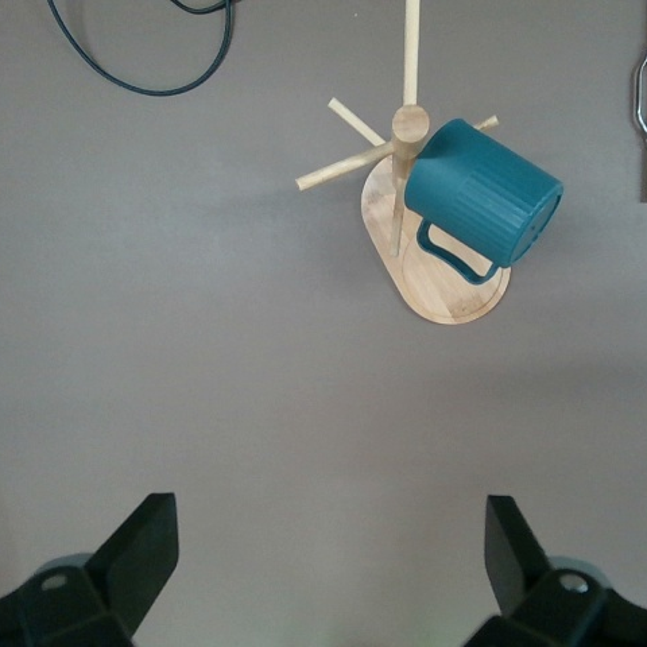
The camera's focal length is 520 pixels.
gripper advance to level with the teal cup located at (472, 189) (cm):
23
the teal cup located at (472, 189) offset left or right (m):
right 0.09
